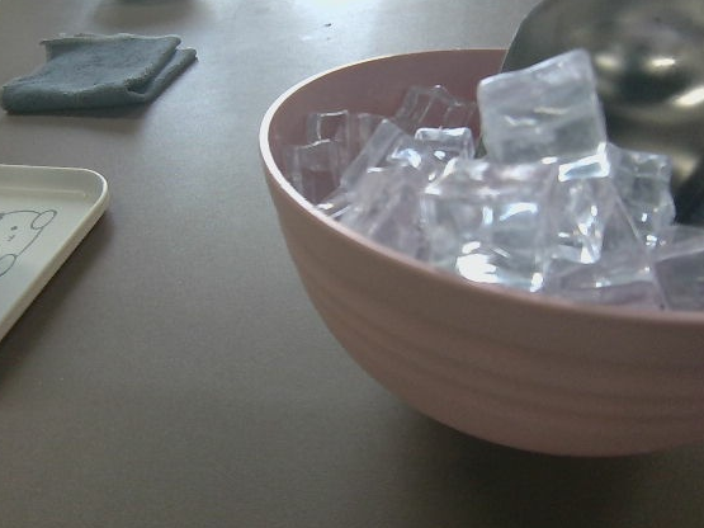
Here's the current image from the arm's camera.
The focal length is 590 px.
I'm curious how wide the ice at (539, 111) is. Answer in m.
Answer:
Roughly 0.034 m.
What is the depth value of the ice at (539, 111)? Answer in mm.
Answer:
175 mm.
